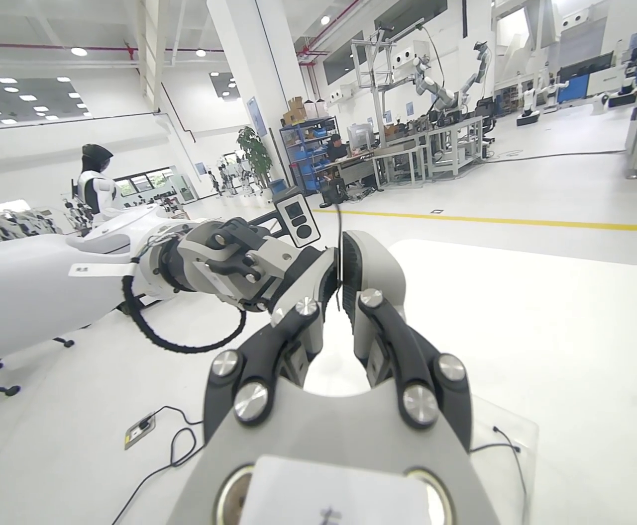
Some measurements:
Q1. Say the depth of the point at (256, 13). (in centimetres)
A1. It's about 442 cm away.

Q2. Depth reading at the point at (460, 62) (centimetres)?
A2. Close to 470 cm.

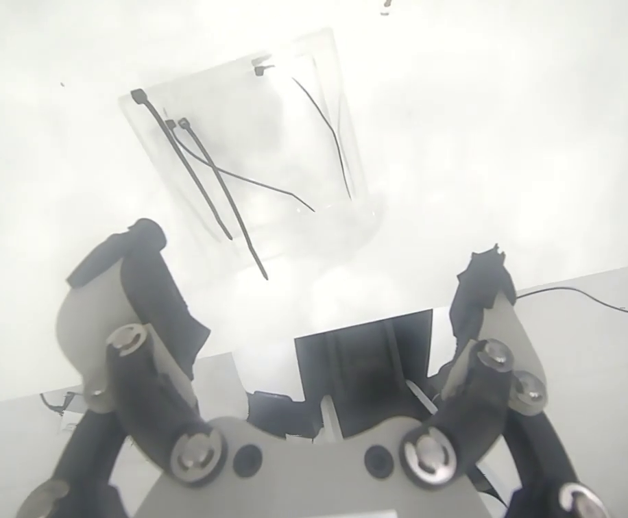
Q3. Say the depth of the point at (461, 57). (in centimetres)
A3. It's about 17 cm away.

Q4. Depth reading at the small dark scrap near (387, 2) (centimetres)?
A4. Close to 15 cm.

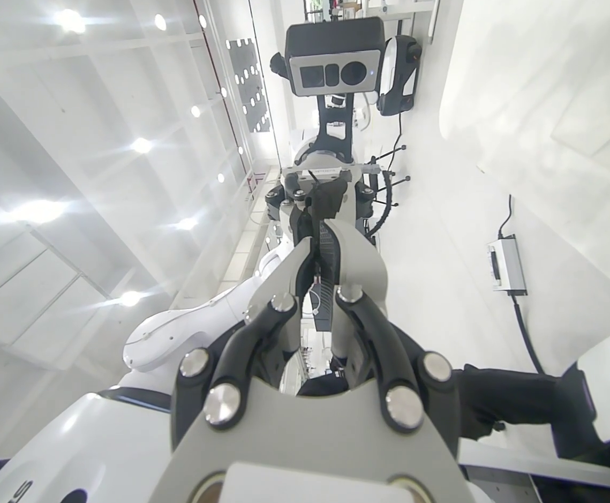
Q5. Say the depth of the point at (567, 154). (in centimetres)
A5. It's about 18 cm away.

Q6. Depth reading at the point at (271, 81) (centimetres)?
A6. Close to 584 cm.

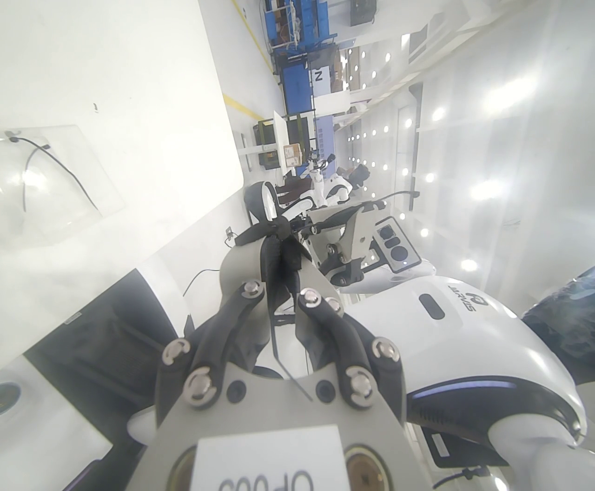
Q7. Say the depth of the point at (507, 381). (in centimetres)
A7. It's about 31 cm away.

Q8. Depth reading at the point at (84, 406) (centimetres)?
A8. Close to 49 cm.

